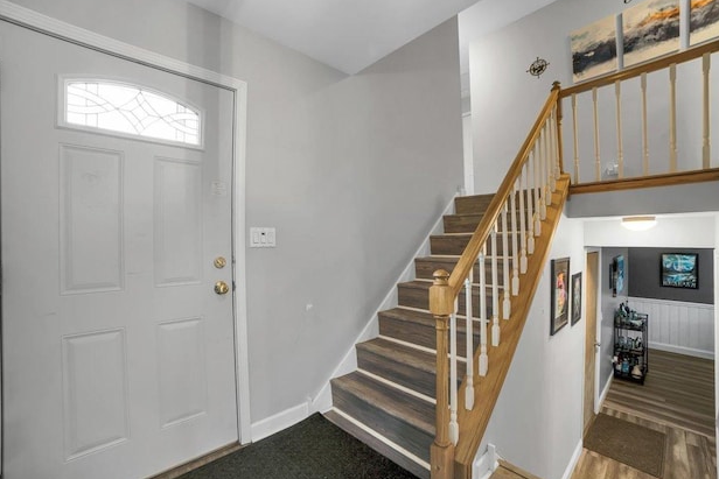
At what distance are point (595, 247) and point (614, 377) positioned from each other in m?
2.66

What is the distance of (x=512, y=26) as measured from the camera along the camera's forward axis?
13.6 ft

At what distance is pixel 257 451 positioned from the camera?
1.84m

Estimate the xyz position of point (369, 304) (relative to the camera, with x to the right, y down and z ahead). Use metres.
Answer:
(0.08, 0.52, 2.64)

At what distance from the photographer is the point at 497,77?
169 inches

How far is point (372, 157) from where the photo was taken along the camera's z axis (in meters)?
2.71

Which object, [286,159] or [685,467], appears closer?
[286,159]

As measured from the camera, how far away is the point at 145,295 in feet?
5.36

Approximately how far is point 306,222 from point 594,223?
308cm

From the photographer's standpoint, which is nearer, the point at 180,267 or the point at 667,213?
the point at 180,267

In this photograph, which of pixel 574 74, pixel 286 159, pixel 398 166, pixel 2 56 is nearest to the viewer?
pixel 2 56

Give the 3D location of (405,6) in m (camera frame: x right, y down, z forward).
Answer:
(0.24, -1.20, 1.68)

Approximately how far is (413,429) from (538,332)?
1158 mm

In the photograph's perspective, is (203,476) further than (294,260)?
No

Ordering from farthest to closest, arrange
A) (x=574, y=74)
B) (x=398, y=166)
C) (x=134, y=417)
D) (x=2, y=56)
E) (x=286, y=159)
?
1. (x=574, y=74)
2. (x=398, y=166)
3. (x=286, y=159)
4. (x=134, y=417)
5. (x=2, y=56)

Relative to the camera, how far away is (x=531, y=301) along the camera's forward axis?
82.6 inches

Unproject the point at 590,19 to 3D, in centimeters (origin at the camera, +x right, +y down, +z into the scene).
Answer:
(247, -237, 354)

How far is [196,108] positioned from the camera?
5.87 feet

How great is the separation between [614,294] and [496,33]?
13.7ft

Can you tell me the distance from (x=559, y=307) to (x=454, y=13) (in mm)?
2229

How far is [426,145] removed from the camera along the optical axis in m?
3.27

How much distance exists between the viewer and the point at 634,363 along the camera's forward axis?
4939 mm

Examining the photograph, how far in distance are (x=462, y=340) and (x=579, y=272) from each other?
1.84 metres
